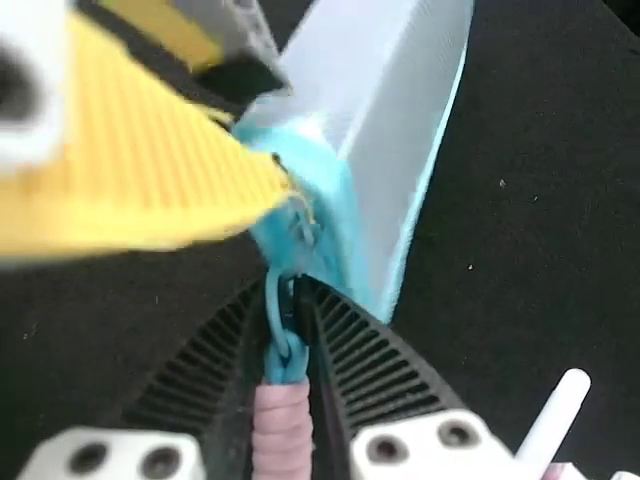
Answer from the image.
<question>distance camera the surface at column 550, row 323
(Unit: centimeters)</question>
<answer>22.8 centimeters</answer>
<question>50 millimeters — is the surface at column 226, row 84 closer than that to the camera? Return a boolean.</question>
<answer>false</answer>
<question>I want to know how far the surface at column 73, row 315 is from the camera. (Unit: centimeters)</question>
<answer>17.2 centimeters</answer>
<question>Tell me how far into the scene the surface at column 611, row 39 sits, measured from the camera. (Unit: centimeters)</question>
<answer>34.3 centimeters</answer>
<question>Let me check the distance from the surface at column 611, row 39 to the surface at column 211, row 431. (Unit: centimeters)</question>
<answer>40.1 centimeters</answer>
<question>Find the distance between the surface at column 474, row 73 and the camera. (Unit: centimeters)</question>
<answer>28.8 centimeters</answer>
